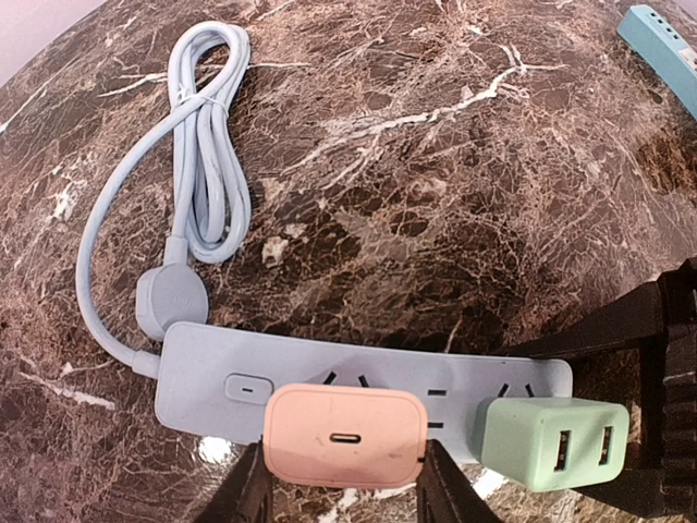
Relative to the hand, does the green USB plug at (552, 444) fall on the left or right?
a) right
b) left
a
